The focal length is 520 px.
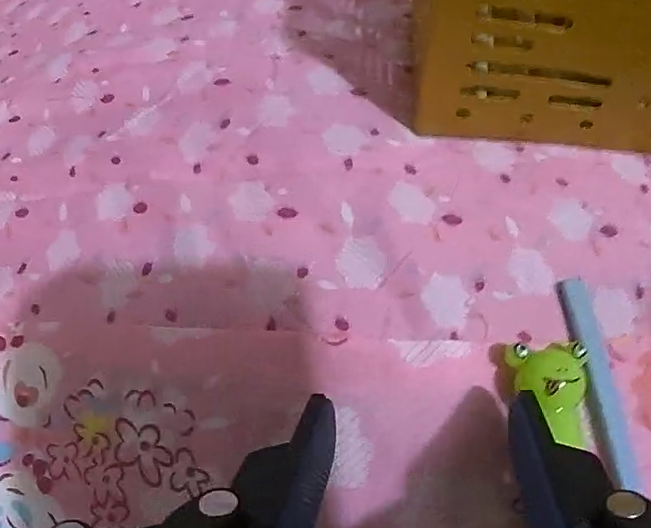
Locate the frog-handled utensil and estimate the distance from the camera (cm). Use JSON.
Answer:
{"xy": [550, 384], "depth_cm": 12.3}

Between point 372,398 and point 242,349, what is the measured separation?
0.127 feet

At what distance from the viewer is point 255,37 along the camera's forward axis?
208 millimetres

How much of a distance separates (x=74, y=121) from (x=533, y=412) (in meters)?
0.200

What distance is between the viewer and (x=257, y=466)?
91 millimetres

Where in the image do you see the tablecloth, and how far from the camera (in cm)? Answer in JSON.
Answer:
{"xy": [127, 183], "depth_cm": 17.5}

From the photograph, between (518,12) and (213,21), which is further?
(213,21)

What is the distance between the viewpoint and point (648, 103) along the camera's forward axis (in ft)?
0.485

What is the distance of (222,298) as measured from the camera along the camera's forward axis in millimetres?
151

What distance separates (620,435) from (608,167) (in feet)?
0.321

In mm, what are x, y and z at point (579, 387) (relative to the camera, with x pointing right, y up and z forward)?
(66, -33, 122)

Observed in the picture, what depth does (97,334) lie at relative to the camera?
14.9cm

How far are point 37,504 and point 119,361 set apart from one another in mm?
52

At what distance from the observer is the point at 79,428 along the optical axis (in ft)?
0.445

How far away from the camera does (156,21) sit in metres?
0.223

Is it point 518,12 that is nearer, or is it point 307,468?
point 307,468

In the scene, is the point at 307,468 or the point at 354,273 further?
the point at 354,273

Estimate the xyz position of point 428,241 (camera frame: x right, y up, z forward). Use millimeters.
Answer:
(31, 7, 155)

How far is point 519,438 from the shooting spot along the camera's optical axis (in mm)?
105

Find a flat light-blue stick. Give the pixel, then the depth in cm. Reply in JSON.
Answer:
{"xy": [596, 384], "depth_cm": 12.6}
